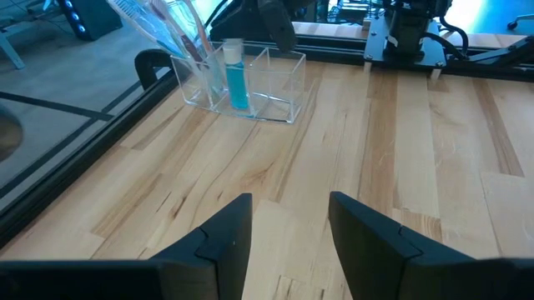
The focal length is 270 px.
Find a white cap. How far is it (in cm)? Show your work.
Pixel: (232, 47)
Edge pixels: (232, 38), (232, 64)
Size in pixels = 64 - 38 = 26 px
Actual size ≈ 3.4 cm
Depth = focal length · actual size / size in pixels = 270 · 3.4 / 26 = 35.3 cm
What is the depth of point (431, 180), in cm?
29.2
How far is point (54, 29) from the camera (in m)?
3.202
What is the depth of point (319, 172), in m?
0.312
